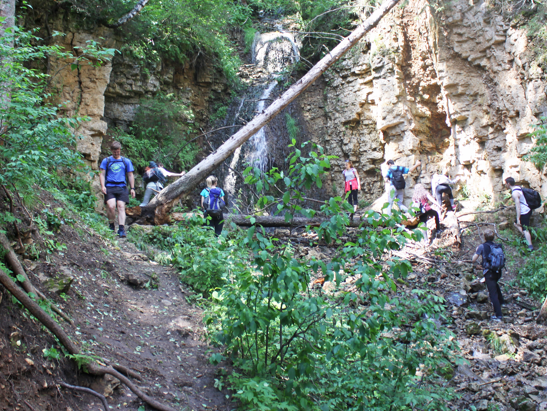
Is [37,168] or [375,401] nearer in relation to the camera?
[37,168]

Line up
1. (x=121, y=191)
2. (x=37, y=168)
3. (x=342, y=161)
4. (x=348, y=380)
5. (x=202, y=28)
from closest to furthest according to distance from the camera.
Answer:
(x=37, y=168) < (x=348, y=380) < (x=121, y=191) < (x=202, y=28) < (x=342, y=161)

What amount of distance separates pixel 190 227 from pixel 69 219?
8.50 ft

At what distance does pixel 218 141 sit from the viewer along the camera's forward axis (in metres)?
15.9

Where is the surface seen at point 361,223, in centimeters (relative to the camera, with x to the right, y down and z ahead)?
(76, 15, 416)

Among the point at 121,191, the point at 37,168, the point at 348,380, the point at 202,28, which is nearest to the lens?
the point at 37,168

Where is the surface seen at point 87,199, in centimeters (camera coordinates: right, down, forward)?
(-356, -12, 913)

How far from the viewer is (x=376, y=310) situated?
12.7 feet

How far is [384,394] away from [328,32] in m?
12.0

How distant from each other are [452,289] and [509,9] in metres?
6.89

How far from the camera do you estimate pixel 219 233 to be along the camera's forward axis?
983 centimetres

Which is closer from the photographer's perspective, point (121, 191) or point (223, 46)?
point (121, 191)

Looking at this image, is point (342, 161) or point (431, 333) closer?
point (431, 333)

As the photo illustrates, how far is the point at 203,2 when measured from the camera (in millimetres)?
13318

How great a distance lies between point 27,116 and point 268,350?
3.25 metres

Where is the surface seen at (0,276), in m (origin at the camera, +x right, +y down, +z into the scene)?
(-2.21, 0.57, 3.89)

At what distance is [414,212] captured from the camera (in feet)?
11.7

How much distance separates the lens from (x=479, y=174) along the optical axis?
12779mm

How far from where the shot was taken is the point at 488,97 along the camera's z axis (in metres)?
12.3

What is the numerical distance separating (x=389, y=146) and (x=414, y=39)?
3251 millimetres

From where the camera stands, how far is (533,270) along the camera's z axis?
29.4ft

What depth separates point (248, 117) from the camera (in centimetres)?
1563

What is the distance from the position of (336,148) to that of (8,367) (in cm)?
1393
